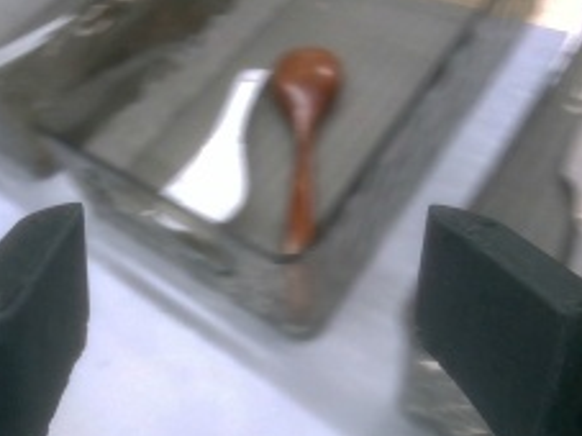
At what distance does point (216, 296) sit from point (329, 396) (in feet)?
0.230

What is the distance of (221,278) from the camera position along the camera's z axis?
24.5 cm

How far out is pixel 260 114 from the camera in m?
0.332

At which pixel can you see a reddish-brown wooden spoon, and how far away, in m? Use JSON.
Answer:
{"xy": [303, 132], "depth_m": 0.309}

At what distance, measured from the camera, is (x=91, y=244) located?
29.5cm

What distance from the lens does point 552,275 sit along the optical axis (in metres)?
0.078

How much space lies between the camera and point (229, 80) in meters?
0.351

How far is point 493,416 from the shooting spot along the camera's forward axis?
0.272 ft

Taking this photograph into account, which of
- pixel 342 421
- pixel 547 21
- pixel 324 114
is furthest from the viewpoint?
pixel 547 21

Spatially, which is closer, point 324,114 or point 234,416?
point 234,416

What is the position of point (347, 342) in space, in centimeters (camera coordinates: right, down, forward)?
(2.3, 5.4, 25.3)

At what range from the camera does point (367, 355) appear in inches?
9.81

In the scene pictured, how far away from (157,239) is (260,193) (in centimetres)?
6.5

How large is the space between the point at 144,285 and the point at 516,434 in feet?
0.735

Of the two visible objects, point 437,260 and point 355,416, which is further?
point 355,416

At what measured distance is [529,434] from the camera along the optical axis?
0.250ft

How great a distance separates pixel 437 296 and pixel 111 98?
289 millimetres

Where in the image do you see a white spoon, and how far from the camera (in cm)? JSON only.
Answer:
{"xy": [219, 165], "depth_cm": 29.5}

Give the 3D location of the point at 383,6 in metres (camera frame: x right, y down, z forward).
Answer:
(0.059, -0.139, 0.376)
